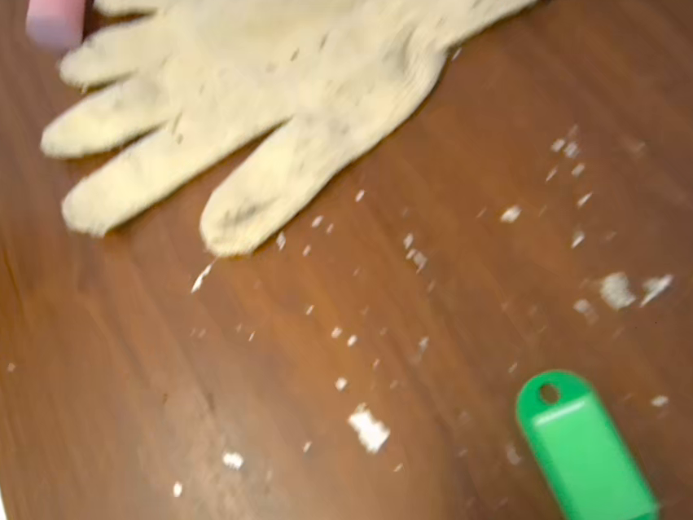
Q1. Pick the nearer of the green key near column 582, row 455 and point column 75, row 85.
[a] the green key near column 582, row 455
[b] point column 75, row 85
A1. a

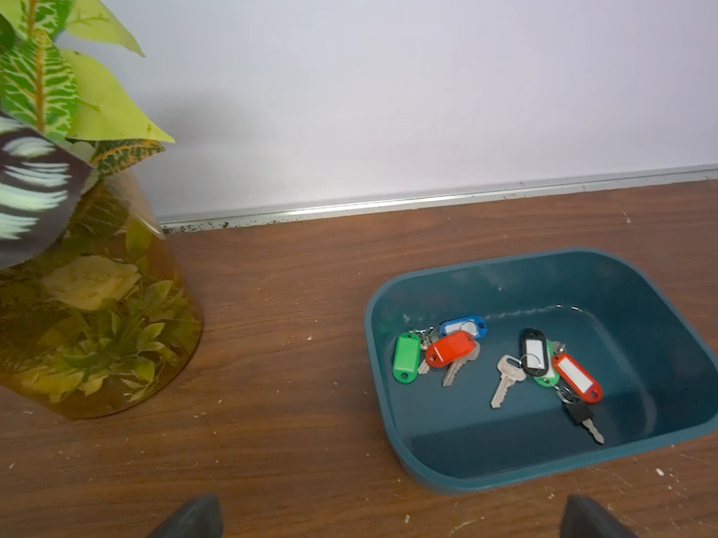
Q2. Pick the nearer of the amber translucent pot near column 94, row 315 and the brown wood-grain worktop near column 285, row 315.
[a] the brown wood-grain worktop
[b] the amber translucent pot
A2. b

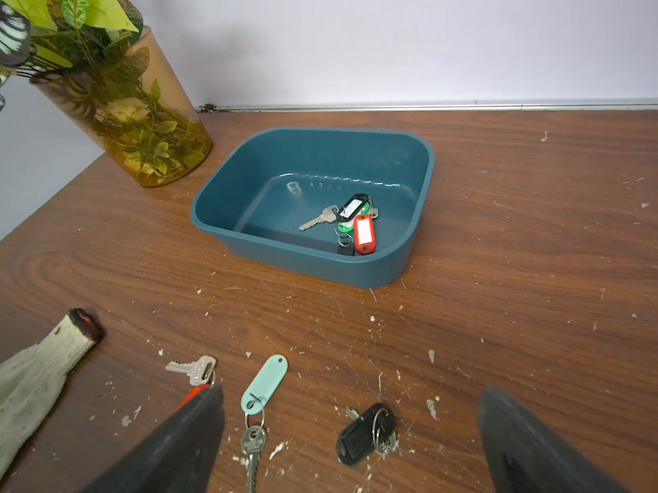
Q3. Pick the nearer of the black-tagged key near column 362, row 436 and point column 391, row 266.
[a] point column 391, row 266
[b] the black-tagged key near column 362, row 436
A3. b

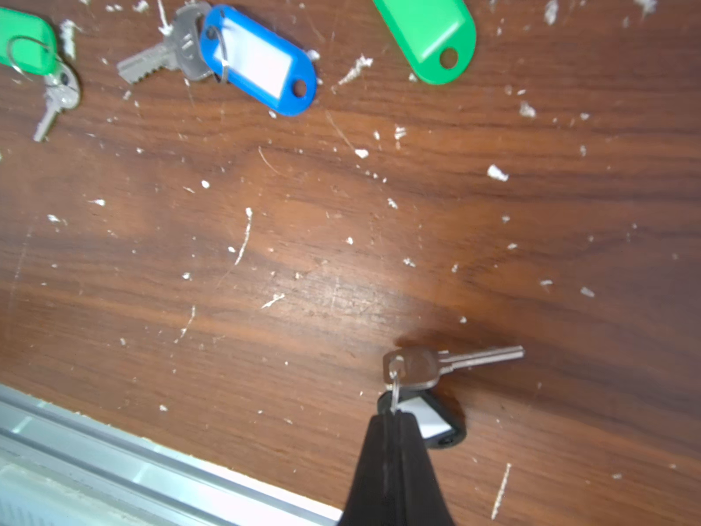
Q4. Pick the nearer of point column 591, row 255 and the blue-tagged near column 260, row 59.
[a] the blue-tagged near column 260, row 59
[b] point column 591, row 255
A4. b

